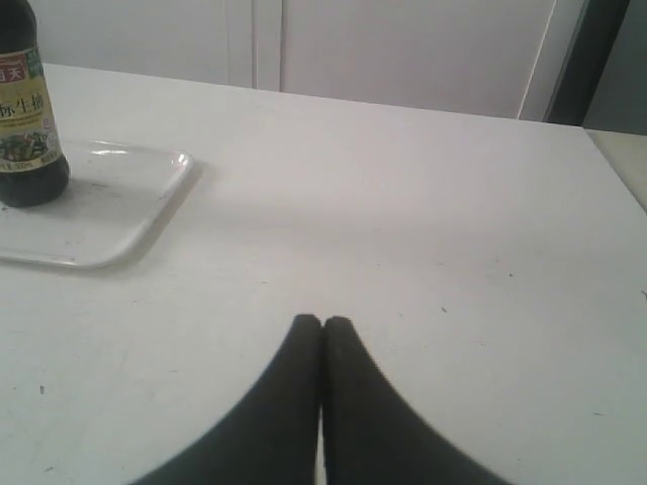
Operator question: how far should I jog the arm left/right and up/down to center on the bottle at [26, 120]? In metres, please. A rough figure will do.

0.23 left; 0.01 up

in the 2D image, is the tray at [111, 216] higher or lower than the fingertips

higher

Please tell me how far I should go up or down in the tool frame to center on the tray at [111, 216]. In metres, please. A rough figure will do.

0.07 down

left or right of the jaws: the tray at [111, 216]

left

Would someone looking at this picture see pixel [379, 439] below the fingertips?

yes

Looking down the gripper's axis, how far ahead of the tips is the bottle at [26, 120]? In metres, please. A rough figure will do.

0.30

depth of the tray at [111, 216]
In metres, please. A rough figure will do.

0.43

